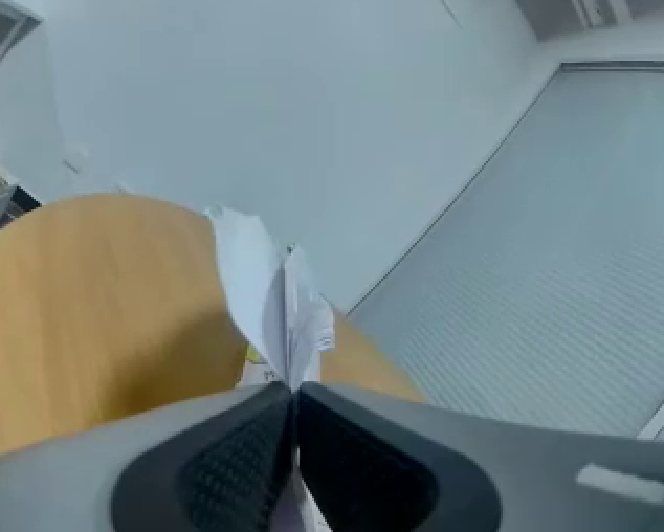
<question>What's the depth to the spot at [476, 181]?</question>
<answer>In camera coordinates, the spot at [476, 181] has a depth of 141.7 cm.</answer>
<question>Is the camera more than 200 cm away from the spot at [478, 197]?</question>
<answer>no</answer>
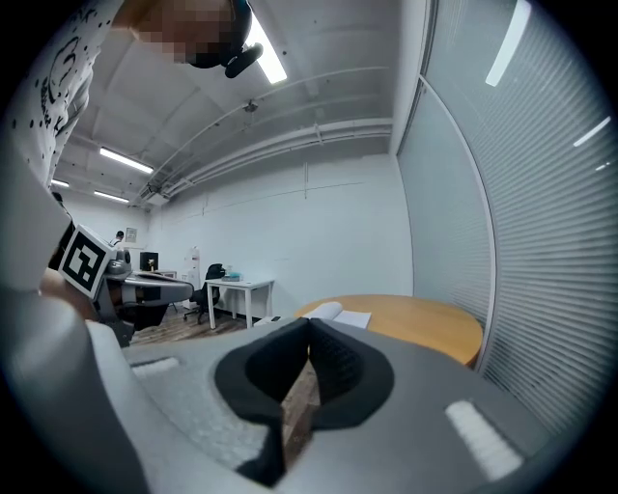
<question>What's the depth to the spot at [436, 212]?</question>
<answer>In camera coordinates, the spot at [436, 212] has a depth of 94.3 cm.</answer>
<question>Is the camera more than 340 cm away from the spot at [255, 315]?</question>
<answer>no</answer>
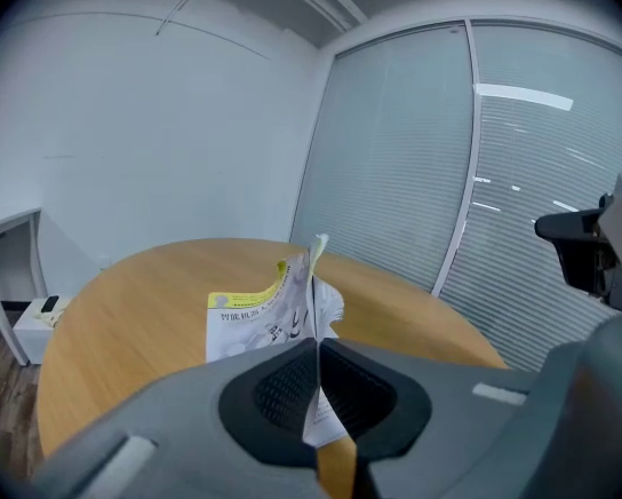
<question>What's the depth to the spot at [216, 226]?</question>
<answer>In camera coordinates, the spot at [216, 226] has a depth of 127.5 cm.</answer>
<question>Is the camera more than 100 cm away from the spot at [457, 191]?</question>
<answer>no</answer>
